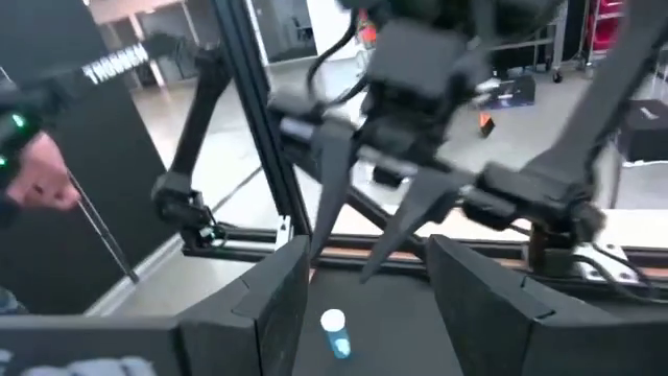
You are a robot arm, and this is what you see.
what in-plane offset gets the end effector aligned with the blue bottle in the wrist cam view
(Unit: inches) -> 0.6 in to the left and 8.8 in down
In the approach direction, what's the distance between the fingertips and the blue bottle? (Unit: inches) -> About 8.6 in
